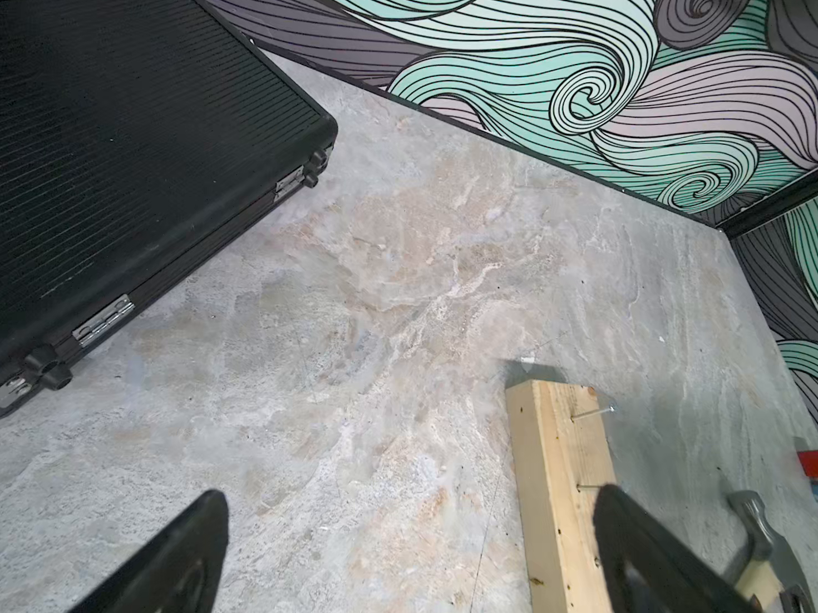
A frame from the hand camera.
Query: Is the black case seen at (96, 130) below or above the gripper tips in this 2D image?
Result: above
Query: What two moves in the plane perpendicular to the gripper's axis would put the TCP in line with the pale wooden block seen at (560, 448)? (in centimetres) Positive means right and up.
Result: (+12.8, -17.2)
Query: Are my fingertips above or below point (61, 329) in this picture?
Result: below
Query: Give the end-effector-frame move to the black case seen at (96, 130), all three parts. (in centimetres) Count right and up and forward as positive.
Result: (-20.9, +6.3, +20.4)
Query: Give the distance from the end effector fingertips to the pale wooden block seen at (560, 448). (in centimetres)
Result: 27.0
